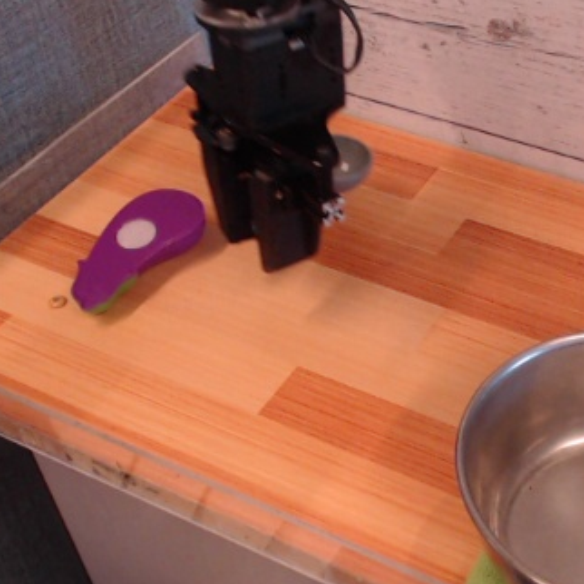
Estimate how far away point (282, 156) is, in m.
0.434
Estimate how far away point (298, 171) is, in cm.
43.5
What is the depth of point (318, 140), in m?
0.421
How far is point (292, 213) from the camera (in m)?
0.443
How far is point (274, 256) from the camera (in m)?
0.455
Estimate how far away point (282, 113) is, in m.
0.435
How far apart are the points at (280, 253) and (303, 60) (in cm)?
7.8
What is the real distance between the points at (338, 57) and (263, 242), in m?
0.081
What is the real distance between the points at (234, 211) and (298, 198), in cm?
5.4
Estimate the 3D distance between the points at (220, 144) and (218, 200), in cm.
2.6
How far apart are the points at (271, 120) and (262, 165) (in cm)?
2.3
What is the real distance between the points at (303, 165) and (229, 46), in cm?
5.3
